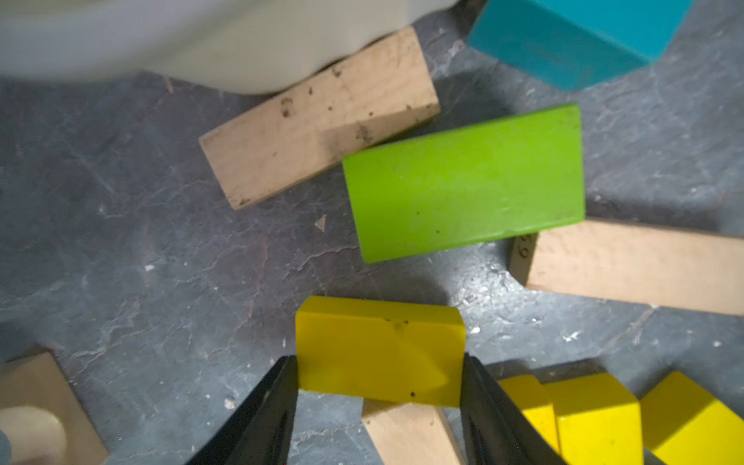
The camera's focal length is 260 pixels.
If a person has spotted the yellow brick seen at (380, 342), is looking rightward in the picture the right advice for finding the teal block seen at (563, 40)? yes
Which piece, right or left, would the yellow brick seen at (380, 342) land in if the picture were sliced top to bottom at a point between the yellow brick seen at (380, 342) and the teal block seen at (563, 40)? left
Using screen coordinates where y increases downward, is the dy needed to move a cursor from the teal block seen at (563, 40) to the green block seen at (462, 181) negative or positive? positive
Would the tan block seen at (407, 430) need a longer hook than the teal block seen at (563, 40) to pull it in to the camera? yes
